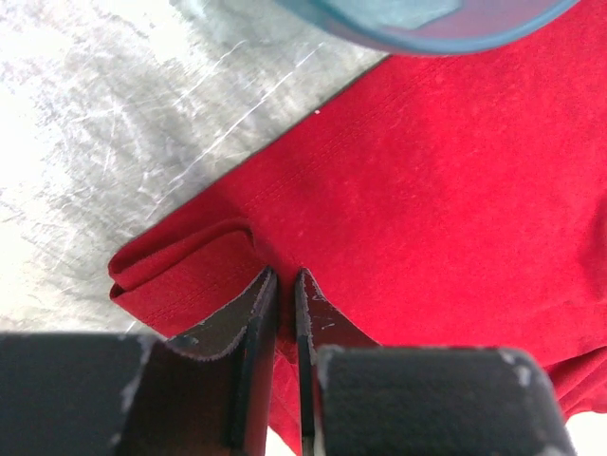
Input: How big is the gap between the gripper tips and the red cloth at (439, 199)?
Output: approx 5.0 inches
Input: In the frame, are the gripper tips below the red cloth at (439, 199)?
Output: yes
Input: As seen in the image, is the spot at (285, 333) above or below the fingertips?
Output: below
